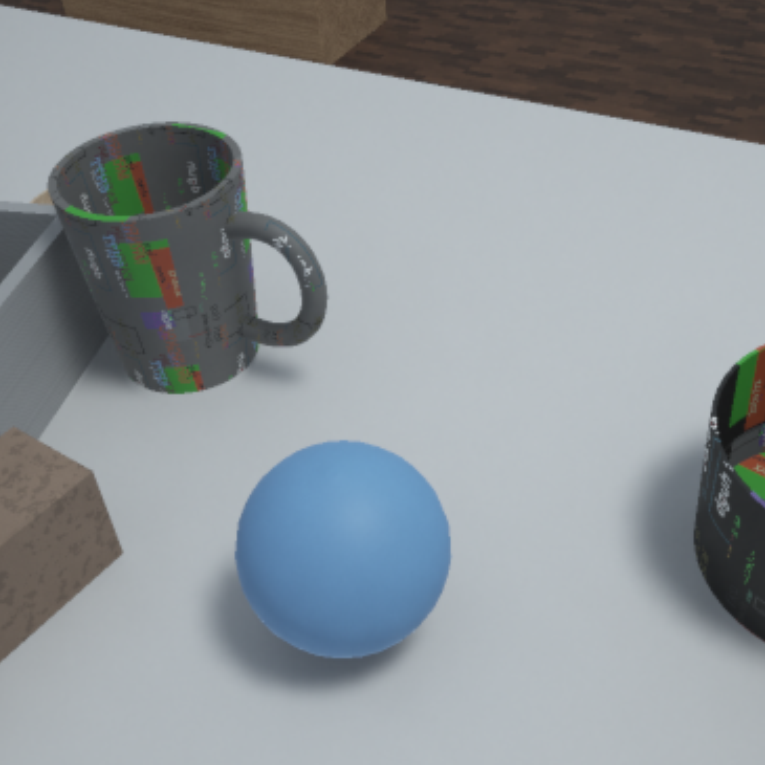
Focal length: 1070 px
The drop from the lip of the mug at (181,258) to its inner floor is 0.084 meters.
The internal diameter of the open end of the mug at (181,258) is 0.066 meters.
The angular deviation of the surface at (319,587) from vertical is 29 deg.
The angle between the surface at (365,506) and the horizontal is 25 deg.
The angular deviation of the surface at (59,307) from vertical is 0 deg.
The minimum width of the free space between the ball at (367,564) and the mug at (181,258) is 0.078 meters.
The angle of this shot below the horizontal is 41 deg.
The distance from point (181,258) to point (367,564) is 0.155 meters.
